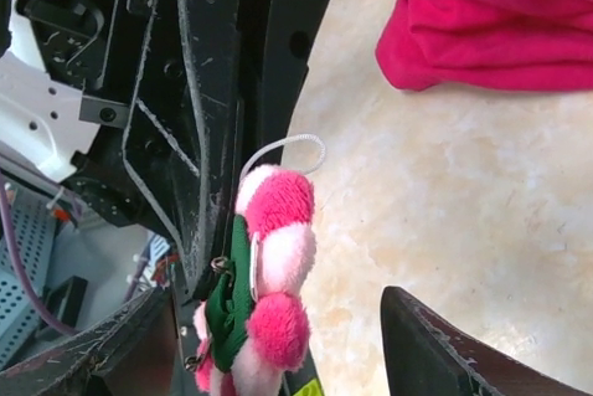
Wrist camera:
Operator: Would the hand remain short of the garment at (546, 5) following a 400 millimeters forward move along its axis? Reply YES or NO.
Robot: NO.
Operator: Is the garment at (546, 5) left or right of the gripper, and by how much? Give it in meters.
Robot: 0.15 to the right
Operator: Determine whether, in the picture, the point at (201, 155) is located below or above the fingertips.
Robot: Above.
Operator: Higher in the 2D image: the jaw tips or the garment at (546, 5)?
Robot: The garment at (546, 5).
